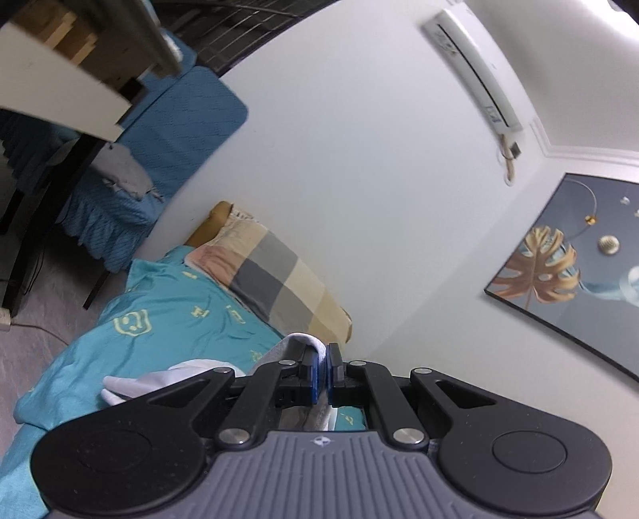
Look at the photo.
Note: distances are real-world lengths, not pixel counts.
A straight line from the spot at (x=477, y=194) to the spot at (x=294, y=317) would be 1281 mm long.
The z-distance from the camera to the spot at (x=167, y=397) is 75 mm.
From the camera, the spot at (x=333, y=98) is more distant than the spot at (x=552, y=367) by 341 mm.
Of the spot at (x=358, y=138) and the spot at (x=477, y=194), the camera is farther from the spot at (x=477, y=194).
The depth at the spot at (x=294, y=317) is 1070 mm.
